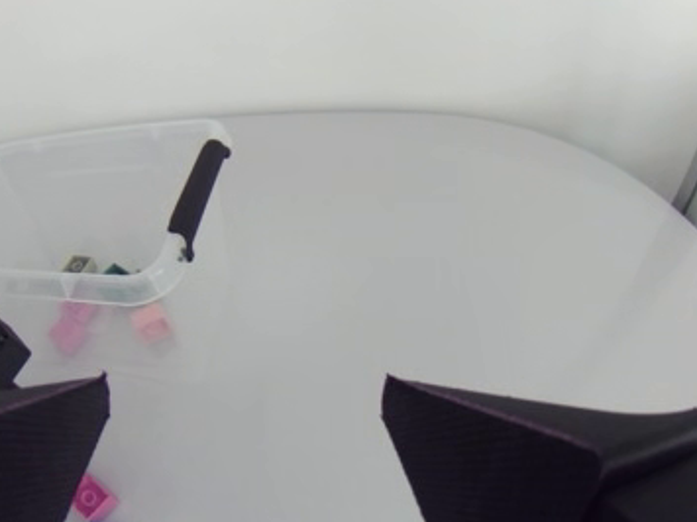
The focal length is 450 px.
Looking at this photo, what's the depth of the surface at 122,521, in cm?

It's about 28.8 cm away.

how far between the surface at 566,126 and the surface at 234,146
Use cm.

Around 59.7 cm.

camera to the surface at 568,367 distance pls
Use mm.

Roughly 403 mm from the viewpoint.

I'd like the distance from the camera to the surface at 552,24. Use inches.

About 23.5 in.

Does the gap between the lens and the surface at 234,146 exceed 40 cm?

yep

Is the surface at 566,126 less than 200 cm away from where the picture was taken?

yep

